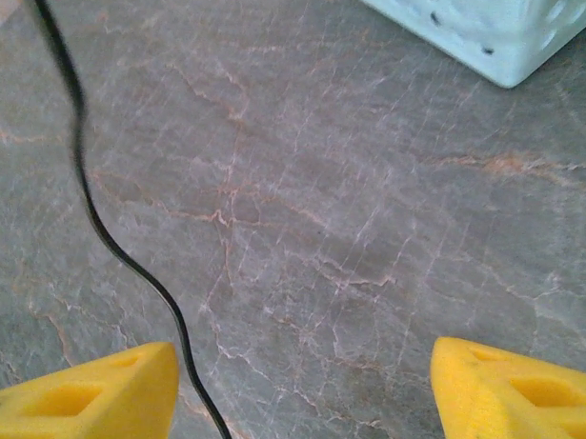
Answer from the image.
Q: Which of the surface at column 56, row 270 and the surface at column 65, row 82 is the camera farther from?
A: The surface at column 65, row 82 is further.
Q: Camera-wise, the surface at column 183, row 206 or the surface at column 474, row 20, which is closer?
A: The surface at column 474, row 20 is in front.
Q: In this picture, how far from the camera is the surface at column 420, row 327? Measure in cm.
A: Looks like 15.6 cm.
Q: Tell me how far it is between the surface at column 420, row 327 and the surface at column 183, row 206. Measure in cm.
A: roughly 15.4 cm
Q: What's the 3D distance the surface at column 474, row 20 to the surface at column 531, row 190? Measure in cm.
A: My estimate is 7.4 cm.
